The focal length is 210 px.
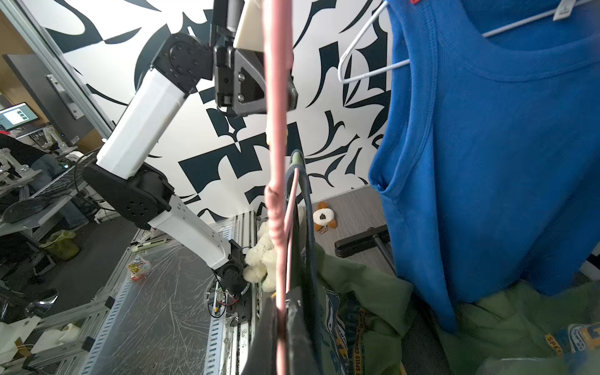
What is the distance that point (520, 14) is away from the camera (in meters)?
0.186

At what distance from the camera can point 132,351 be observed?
569 millimetres

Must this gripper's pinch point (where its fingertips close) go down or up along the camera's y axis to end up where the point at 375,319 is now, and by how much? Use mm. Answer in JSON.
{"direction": "down", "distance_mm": 183}

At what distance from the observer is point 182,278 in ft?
2.323

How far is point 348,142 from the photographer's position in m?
0.773

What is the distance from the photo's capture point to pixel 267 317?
77mm

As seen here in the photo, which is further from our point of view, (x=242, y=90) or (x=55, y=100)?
(x=55, y=100)

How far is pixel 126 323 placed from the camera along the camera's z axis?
637 mm

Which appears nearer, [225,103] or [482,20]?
[482,20]

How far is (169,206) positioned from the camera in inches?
16.05

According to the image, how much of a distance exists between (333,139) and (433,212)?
51.7cm

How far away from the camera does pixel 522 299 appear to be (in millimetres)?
377

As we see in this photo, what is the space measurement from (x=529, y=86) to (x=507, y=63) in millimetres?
37

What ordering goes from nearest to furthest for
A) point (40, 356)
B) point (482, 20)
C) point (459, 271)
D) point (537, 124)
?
point (482, 20) < point (537, 124) < point (459, 271) < point (40, 356)

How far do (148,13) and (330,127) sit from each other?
1.872ft

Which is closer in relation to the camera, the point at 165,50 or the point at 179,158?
the point at 165,50

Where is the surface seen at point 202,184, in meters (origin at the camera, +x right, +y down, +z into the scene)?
(-0.324, -0.017, 0.785)

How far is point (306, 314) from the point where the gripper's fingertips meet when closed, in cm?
1.4

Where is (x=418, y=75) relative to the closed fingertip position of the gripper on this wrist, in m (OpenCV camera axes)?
(0.124, -0.153, 0.106)

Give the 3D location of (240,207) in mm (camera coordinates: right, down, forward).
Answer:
(-202, 73, 868)

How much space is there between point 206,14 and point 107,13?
22.8 cm

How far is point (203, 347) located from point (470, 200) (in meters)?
0.632

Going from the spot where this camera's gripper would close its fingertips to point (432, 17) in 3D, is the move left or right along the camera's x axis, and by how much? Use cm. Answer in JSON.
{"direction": "right", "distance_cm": 12.1}

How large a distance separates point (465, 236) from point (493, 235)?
3.7cm

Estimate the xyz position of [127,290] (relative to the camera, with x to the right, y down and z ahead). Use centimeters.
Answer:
(-56.5, 33.1, 73.3)

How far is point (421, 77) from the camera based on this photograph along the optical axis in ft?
0.665

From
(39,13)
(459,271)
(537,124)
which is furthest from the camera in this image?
(39,13)
